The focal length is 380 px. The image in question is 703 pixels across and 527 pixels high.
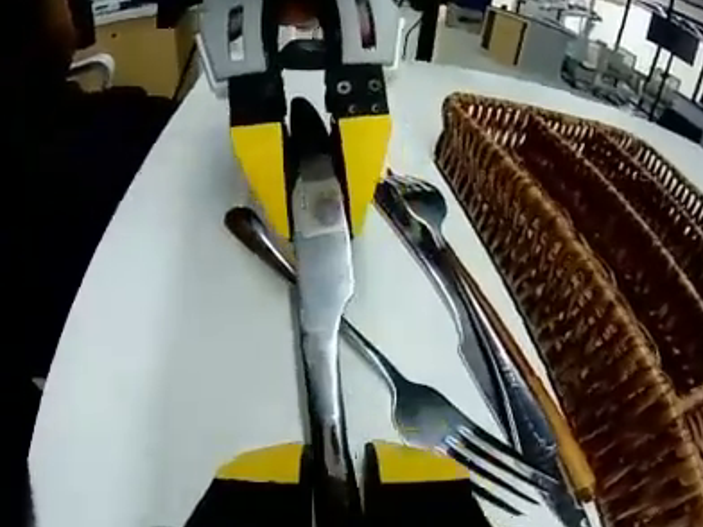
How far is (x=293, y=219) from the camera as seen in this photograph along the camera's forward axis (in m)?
0.148

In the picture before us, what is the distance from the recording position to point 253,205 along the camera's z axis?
0.725 feet

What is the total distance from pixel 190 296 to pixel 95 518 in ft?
0.358

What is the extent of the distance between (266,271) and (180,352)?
59 mm

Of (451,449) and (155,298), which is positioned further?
(155,298)

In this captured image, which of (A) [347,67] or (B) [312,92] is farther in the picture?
(B) [312,92]

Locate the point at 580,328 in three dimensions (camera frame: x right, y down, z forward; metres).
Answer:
(0.098, 0.027, 0.139)

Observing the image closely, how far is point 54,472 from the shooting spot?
93 millimetres

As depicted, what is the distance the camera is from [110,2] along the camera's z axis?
1.325 m

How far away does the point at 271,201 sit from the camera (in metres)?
0.144

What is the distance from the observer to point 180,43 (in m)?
1.574

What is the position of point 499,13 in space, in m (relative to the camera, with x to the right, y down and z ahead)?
(2.091, -3.469, 4.119)

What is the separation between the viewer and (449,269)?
194 mm

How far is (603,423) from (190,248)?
21.4 centimetres

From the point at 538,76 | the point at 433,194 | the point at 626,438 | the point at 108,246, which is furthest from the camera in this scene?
the point at 538,76

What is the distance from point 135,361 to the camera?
0.136m

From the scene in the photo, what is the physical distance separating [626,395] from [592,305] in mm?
40

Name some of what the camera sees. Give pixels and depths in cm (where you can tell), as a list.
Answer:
- white round table (169, 359): 14.0 cm
- steel table knife (321, 287)
- wooden-handled utensil (564, 441): 12.7 cm
- fork (429, 413): 13.6 cm
- brown wicker basket (635, 305): 18.1 cm
